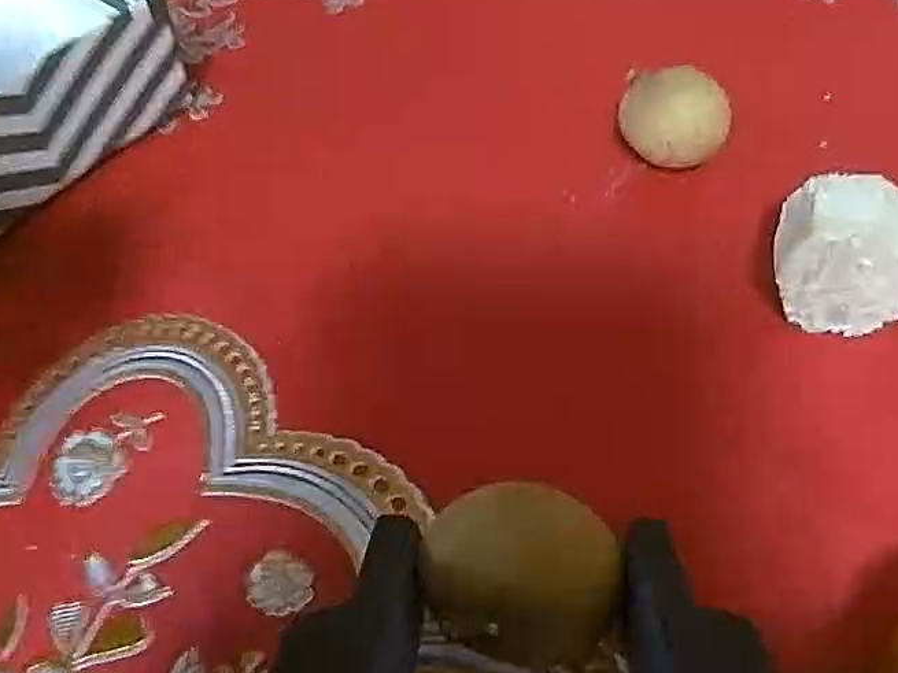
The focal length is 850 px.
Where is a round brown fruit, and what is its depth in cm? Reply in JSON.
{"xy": [523, 570], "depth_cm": 10.7}
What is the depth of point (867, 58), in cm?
22.3
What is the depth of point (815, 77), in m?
0.217
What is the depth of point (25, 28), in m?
0.248
